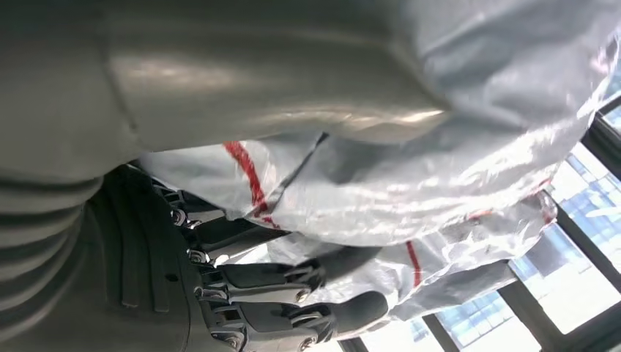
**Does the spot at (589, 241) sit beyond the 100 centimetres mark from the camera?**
Yes.

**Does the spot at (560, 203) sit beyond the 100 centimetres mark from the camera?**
Yes.

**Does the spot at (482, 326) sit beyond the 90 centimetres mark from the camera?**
Yes.

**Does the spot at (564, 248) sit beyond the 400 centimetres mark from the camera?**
No.

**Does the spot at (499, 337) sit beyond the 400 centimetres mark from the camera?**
No.

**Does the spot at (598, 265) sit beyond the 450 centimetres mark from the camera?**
No.

